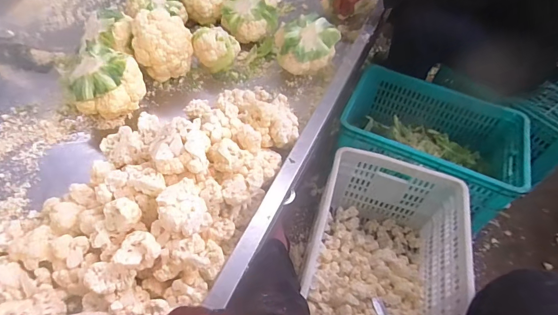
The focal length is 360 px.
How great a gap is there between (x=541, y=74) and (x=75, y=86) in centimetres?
139.8

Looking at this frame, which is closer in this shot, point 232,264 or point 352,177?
point 232,264

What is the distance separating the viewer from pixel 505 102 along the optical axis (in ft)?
4.192

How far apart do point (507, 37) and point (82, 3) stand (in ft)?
4.562

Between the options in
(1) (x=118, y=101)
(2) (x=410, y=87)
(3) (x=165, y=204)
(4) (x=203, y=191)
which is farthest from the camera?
(2) (x=410, y=87)

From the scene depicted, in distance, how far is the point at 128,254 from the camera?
532mm

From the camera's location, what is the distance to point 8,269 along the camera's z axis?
553 millimetres

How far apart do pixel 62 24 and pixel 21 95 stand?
320 millimetres

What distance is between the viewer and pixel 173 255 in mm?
549

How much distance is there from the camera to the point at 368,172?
1031mm

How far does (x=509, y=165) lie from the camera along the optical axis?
1.118 meters

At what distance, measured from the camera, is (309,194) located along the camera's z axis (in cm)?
116.0

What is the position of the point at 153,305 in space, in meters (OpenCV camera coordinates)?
(-0.178, 0.209, 0.501)

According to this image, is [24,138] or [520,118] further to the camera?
[520,118]

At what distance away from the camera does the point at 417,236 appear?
1.102 metres

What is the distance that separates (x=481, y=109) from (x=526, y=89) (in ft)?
0.687

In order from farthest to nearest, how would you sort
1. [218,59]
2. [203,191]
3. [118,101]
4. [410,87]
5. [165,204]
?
[410,87] > [218,59] > [118,101] > [203,191] > [165,204]

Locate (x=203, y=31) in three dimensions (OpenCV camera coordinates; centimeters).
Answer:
(-19.2, -31.7, 90.9)

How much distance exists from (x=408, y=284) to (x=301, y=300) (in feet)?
1.536

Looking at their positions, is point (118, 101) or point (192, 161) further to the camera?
point (118, 101)

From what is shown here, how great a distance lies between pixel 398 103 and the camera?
50.12 inches

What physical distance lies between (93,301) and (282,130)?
447 mm

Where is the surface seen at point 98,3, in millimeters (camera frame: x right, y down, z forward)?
(-592, -502, 1161)
